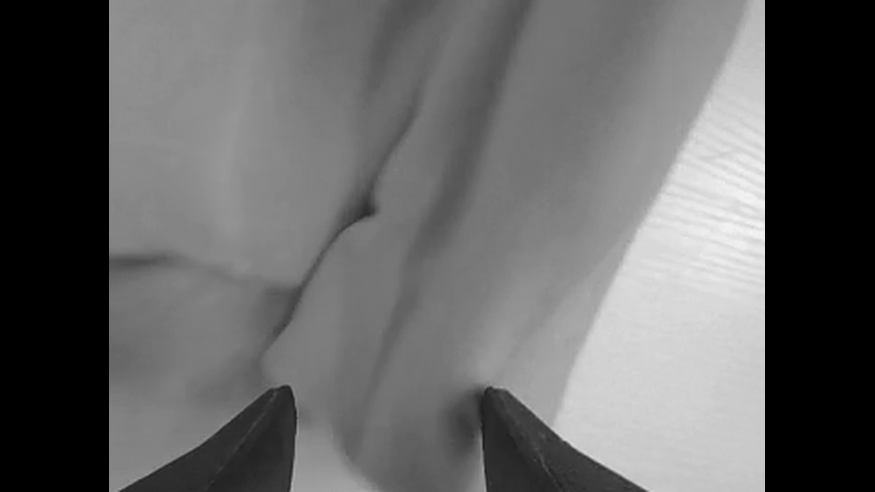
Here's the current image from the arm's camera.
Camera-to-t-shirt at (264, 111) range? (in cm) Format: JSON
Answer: {"estimate_cm": 18.8}
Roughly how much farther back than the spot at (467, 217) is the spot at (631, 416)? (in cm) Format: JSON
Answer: {"estimate_cm": 6.7}
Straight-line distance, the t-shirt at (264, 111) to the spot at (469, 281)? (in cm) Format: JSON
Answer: {"estimate_cm": 7.1}
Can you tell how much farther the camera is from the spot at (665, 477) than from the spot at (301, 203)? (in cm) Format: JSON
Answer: {"estimate_cm": 5.9}
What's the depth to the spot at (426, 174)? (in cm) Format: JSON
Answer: {"estimate_cm": 18.0}
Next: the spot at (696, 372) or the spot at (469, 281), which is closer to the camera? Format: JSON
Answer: {"estimate": "spot at (469, 281)"}
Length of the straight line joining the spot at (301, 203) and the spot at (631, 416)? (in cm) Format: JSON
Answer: {"estimate_cm": 13.2}
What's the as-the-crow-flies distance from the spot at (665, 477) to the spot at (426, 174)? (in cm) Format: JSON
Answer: {"estimate_cm": 14.4}
